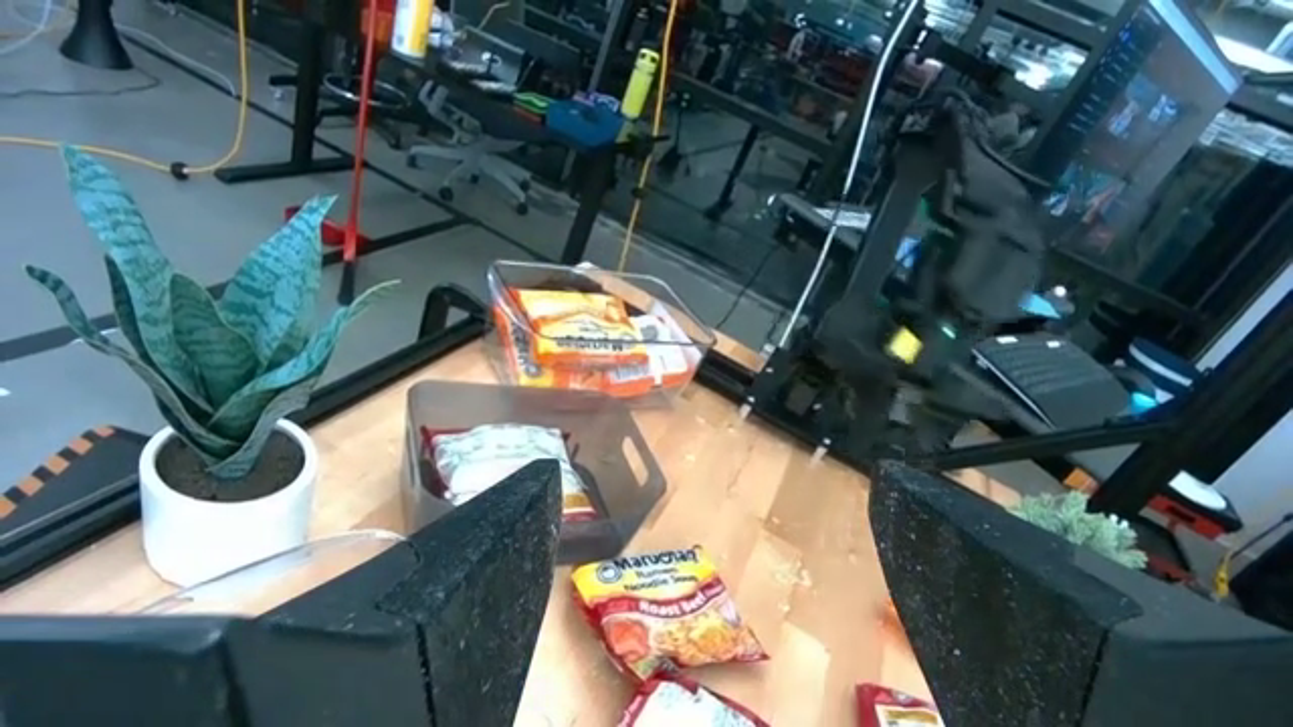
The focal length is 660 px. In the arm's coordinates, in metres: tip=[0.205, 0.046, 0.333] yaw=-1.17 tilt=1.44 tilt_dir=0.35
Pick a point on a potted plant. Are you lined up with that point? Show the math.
Potted plant: at (213, 384)
Going straight down, the gripper lands: below the picture
Error right in the picture ≈ -0.201 m
Error up in the picture ≈ 0.234 m
Picture right, in the arm's axes = (cos(yaw), sin(yaw)) = (cos(-1.17), sin(-1.17)) = (0.390, -0.921)
Picture up, in the arm's axes = (-sin(yaw), cos(yaw)) = (0.921, 0.390)
Move = error right * picture right + error up * picture up = -0.201 * (0.390, -0.921) + 0.234 * (0.921, 0.390) = (0.137, 0.276) m
New position = tip + move = (0.205, 0.046) + (0.137, 0.276) = (0.342, 0.322) m
Distance to move = sqrt(0.137^2 + 0.276^2) = 0.308 m
Lined up (within 0.02 m)? 0.308 >= 0.02, so no
